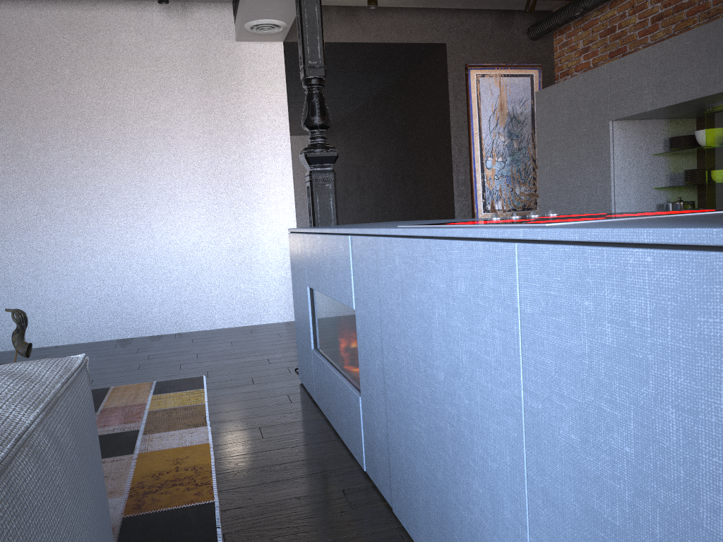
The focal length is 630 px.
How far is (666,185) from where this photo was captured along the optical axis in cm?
440

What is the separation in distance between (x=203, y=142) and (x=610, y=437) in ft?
16.2

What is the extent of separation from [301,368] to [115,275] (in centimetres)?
254

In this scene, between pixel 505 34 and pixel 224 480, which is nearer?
pixel 224 480

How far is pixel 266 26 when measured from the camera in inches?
191

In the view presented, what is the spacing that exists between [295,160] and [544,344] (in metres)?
10.7

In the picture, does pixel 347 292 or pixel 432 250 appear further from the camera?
pixel 347 292

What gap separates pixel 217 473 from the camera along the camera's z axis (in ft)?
7.33

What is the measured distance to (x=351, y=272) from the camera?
2.07 m

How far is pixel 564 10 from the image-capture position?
5351mm

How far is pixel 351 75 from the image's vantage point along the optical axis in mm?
6818

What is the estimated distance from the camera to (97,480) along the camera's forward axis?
1026 mm

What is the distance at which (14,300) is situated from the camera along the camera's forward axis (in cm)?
497

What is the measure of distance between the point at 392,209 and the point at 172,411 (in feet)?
16.7

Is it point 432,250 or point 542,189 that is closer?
point 432,250

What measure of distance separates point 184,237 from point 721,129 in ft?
13.1

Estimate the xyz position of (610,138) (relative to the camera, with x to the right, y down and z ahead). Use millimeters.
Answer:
(1697, -930, 4270)

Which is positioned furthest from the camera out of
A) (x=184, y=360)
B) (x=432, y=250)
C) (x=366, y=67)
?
(x=366, y=67)

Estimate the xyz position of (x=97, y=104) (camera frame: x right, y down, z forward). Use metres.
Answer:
(-2.12, -1.37, 5.02)

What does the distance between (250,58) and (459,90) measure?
6.33 ft

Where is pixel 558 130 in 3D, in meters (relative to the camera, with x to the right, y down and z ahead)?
(1.52, -1.12, 4.86)

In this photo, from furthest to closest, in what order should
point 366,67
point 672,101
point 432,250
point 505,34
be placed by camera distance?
point 366,67 > point 505,34 > point 672,101 > point 432,250

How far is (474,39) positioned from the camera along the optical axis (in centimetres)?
582
